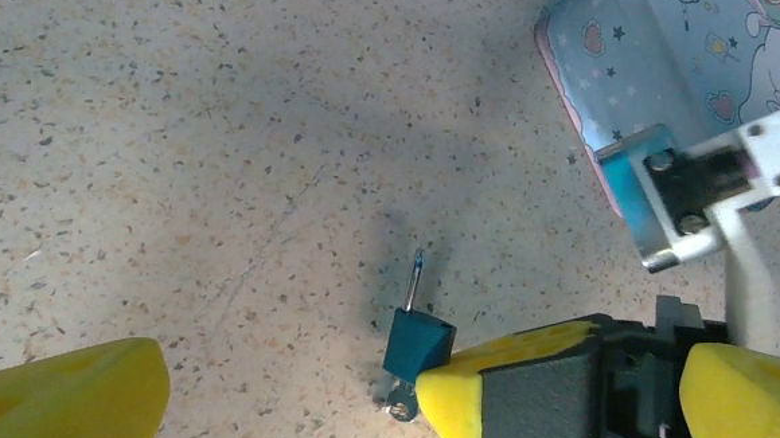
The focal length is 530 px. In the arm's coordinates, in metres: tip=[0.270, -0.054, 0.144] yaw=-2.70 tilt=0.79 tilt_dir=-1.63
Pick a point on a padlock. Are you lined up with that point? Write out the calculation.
Padlock: pixel (420, 344)
Going straight down, the gripper lands at: (278, 317)
Gap right in the image ~ 0.046 m
Gap up in the image ~ -0.008 m
Image right, in the arm's axes = (cos(yaw), sin(yaw)) = (cos(-2.70), sin(-2.70)) = (-0.904, -0.427)
Image up, in the arm's axes = (-sin(yaw), cos(yaw)) = (0.427, -0.904)
Move = gap right * image right + gap up * image up = 0.046 * (-0.904, -0.427) + (-0.008) * (0.427, -0.904) = (-0.045, -0.012) m
New position = tip + move = (0.270, -0.054) + (-0.045, -0.012) = (0.225, -0.066) m
Distance to move = sqrt((-0.045)**2 + (-0.012)**2) = 0.047 m
Lined up (within 0.02 m)? 0.047 >= 0.02, so no
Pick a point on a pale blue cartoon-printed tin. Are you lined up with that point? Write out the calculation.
Pale blue cartoon-printed tin: pixel (710, 16)
Going straight down, the gripper lands at: (278, 317)
Gap right in the image ~ 0.171 m
Gap up in the image ~ 0.135 m
Image right, in the arm's axes = (cos(yaw), sin(yaw)) = (cos(-2.70), sin(-2.70)) = (-0.904, -0.427)
Image up, in the arm's axes = (-sin(yaw), cos(yaw)) = (0.427, -0.904)
Move = gap right * image right + gap up * image up = 0.171 * (-0.904, -0.427) + 0.135 * (0.427, -0.904) = (-0.097, -0.195) m
New position = tip + move = (0.270, -0.054) + (-0.097, -0.195) = (0.173, -0.249) m
Distance to move = sqrt((-0.097)**2 + (-0.195)**2) = 0.218 m
Lined up (within 0.02 m)? 0.218 >= 0.02, so no
